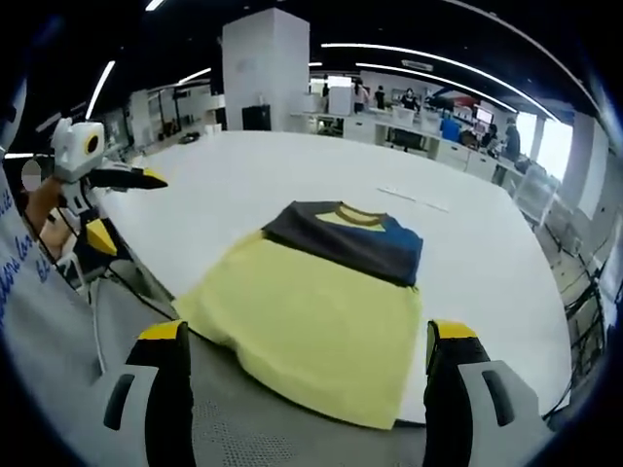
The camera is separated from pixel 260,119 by 241 cm.
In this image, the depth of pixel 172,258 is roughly 37 cm.
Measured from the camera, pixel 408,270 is 34 cm away.
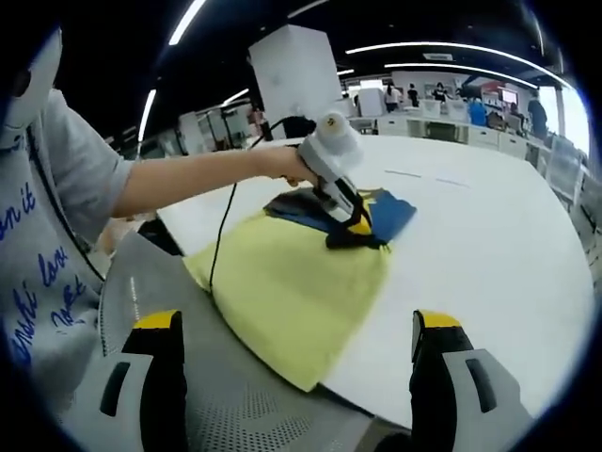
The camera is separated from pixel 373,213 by 38 cm.
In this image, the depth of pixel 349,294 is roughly 25 cm.
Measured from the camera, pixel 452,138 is 213 cm away.
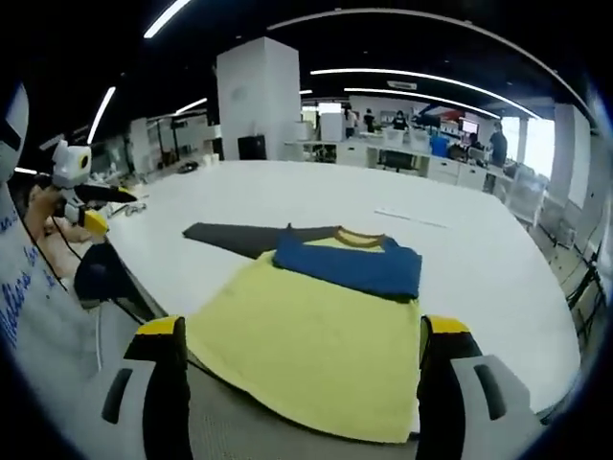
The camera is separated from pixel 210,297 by 34 cm.
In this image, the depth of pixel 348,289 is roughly 35 cm.
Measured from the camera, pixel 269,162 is 139 cm away.
